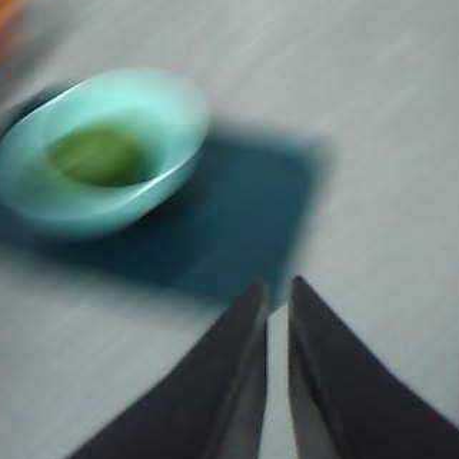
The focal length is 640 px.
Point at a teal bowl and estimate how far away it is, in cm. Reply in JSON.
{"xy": [150, 103], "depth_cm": 48.5}
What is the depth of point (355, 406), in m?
0.078
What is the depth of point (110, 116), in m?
0.484
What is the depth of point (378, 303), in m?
0.433
